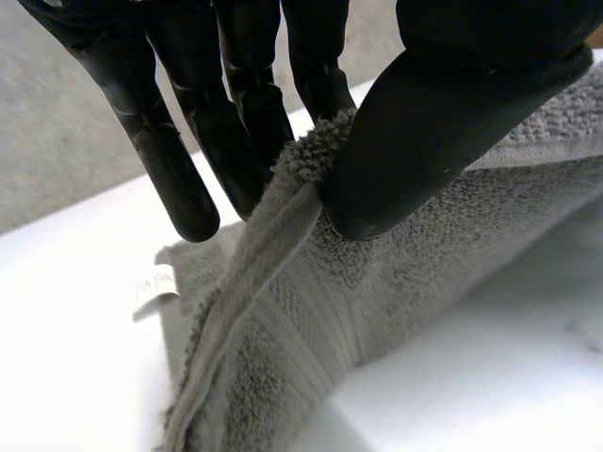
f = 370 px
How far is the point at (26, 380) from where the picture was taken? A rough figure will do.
12 inches
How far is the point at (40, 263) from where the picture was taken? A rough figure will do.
19 inches
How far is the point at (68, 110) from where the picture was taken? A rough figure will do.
23 inches
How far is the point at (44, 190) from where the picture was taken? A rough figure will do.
24 inches
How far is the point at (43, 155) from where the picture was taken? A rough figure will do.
23 inches
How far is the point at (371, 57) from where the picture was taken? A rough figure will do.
35 inches
